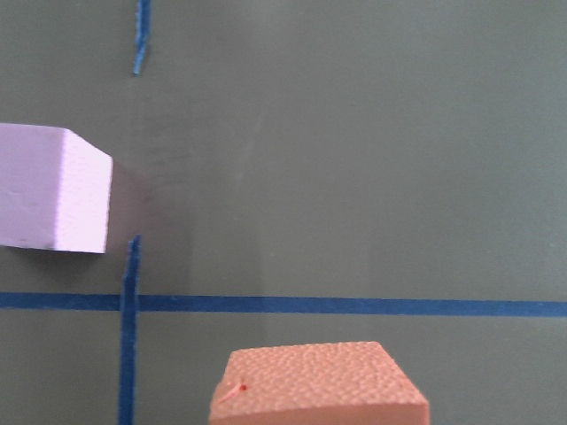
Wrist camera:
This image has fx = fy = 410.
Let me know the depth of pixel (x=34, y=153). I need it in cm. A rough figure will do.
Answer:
20 centimeters
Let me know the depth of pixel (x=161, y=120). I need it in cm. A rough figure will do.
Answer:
26 centimeters
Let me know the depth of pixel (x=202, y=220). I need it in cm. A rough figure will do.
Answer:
26 centimeters
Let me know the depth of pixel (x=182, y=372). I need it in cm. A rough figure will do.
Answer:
25 centimeters
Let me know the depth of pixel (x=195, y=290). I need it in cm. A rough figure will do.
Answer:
25 centimeters
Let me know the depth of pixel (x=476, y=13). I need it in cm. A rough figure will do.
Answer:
28 centimeters
